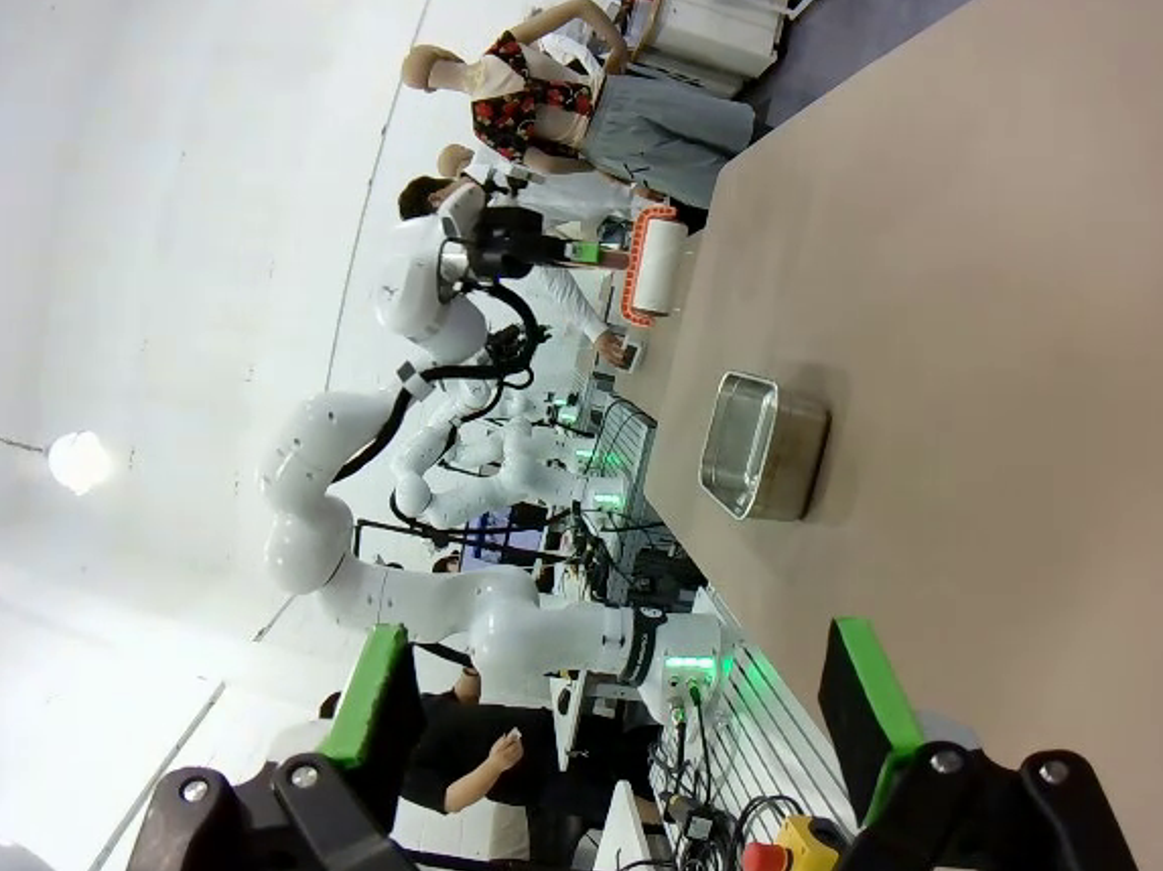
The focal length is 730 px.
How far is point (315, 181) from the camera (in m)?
4.253
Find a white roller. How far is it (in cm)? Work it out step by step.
Position in the image: (664, 238)
Opposite edges: (649, 311), (669, 222)
Size in the image = √((669 − 649)² + (311 − 222)²) = 91 px
Real size ≈ 10.2 cm
Depth = focal length × real size ÷ size in the image = 730 × 10.2 ÷ 91 = 81.8 cm
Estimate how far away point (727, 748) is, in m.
1.034
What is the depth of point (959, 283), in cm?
46.8
